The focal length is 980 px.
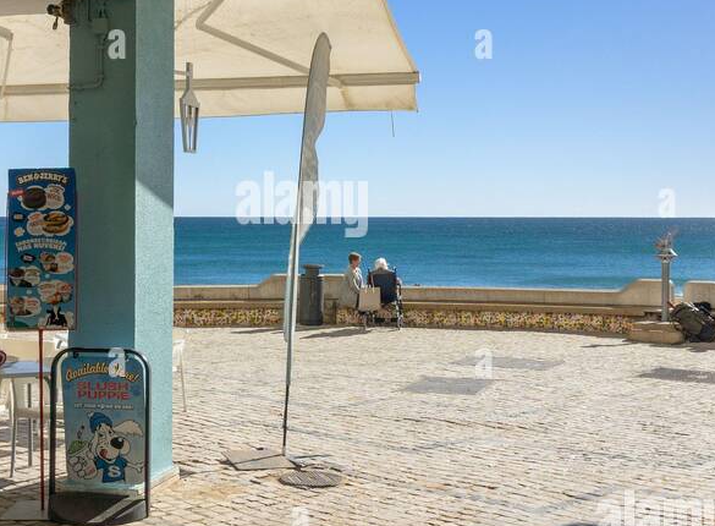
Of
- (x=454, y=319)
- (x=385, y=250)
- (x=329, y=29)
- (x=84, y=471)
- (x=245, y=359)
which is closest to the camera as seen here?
(x=84, y=471)

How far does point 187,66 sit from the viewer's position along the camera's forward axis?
832 cm

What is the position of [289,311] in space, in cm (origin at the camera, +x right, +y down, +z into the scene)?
(-51, 36, 725)

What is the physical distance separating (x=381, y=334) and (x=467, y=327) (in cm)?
190

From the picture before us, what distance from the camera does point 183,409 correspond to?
937 centimetres

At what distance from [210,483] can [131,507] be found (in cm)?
91

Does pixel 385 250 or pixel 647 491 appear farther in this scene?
pixel 385 250

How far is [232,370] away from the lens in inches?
475

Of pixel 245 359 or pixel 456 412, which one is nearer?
pixel 456 412

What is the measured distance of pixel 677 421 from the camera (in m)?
9.17

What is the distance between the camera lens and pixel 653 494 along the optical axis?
21.9ft

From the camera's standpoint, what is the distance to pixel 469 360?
1307 cm

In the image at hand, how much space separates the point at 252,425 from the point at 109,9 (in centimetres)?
395

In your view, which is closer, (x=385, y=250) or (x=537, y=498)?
(x=537, y=498)

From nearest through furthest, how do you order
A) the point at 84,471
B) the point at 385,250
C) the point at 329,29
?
1. the point at 84,471
2. the point at 329,29
3. the point at 385,250

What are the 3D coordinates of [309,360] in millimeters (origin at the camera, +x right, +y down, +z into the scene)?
(-650, 1299, 13079)

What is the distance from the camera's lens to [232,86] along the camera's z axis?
9607mm

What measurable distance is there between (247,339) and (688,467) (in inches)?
349

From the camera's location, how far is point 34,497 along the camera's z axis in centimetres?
647

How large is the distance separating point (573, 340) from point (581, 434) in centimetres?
696

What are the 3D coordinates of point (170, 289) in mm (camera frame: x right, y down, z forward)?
(-1331, 187, 6884)

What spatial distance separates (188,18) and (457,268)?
188 ft

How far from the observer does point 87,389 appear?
20.3 ft
